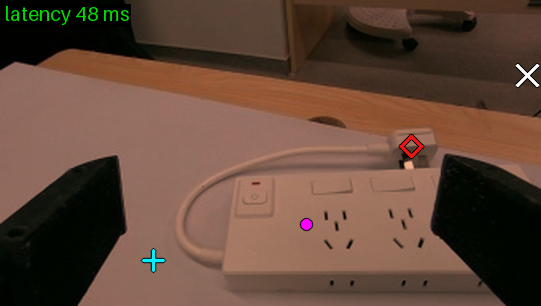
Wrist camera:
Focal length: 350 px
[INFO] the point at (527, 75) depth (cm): 145.7
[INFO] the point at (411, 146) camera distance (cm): 28.3
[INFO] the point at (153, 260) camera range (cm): 26.3
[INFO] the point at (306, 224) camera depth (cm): 24.5
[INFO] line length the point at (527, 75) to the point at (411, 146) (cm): 152.8
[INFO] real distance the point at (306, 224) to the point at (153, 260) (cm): 12.1
